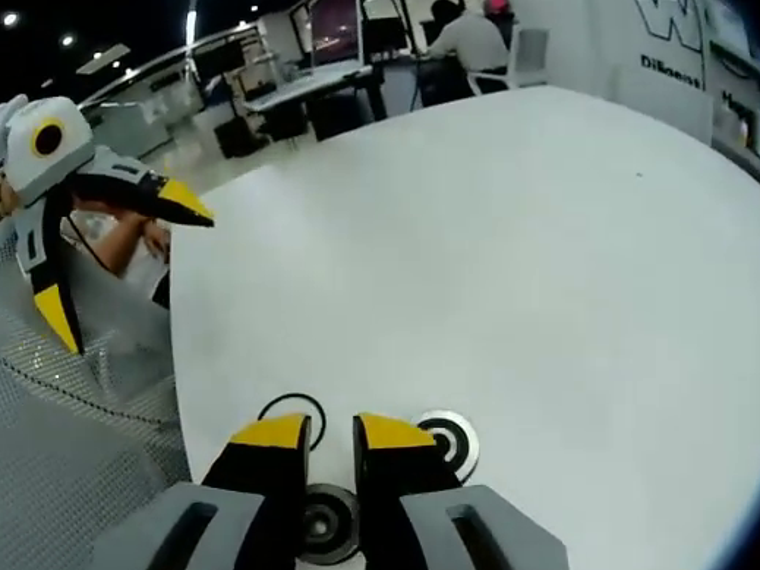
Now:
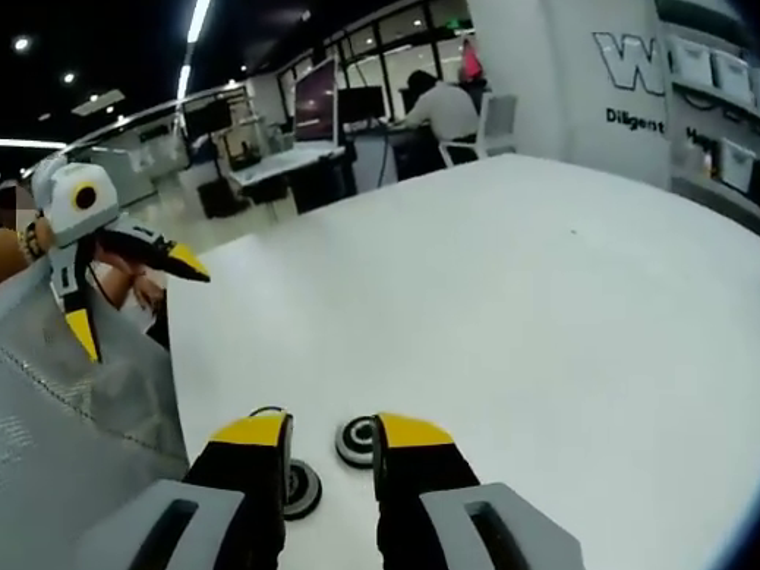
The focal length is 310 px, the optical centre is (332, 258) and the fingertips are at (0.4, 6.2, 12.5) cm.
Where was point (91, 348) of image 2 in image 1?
[68, 336]
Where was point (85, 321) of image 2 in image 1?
[58, 302]
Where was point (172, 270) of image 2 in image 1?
[167, 216]
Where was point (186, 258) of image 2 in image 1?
[182, 198]
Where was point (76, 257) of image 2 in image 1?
[45, 215]
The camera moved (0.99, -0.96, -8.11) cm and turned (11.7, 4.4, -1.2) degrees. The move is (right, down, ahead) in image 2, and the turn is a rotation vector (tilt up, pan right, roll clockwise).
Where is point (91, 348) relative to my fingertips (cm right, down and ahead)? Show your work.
Same point in image 1: (68, 336)
Lens distortion: too large to triangulate
Estimated depth ≈ 17.7 cm
Right of the camera ≈ -18.4 cm
Down from the camera ≈ 6.9 cm
Offset = (right, down, depth) − fingertips = (-18.4, 6.9, 17.7) − (0.4, 6.2, 12.5) = (-18.8, 0.7, 5.2) cm
Between the fingers? no
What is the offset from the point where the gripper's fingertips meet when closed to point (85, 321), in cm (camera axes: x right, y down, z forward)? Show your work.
Same point in image 1: (58, 302)
Lens distortion: too large to triangulate
Estimated depth ≈ 18.6 cm
Right of the camera ≈ -19.7 cm
Down from the camera ≈ 5.1 cm
Offset = (right, down, depth) − fingertips = (-19.7, 5.1, 18.6) − (0.4, 6.2, 12.5) = (-20.1, -1.1, 6.1) cm
Between the fingers? no
